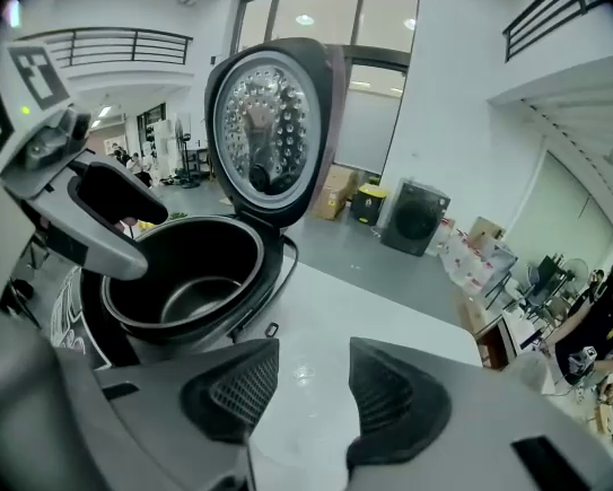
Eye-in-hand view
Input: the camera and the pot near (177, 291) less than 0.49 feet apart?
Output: no
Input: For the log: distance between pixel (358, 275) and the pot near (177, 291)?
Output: about 5.2 feet
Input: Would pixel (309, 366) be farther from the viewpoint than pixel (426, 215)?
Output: no
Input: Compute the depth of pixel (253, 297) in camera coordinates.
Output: about 0.6 feet
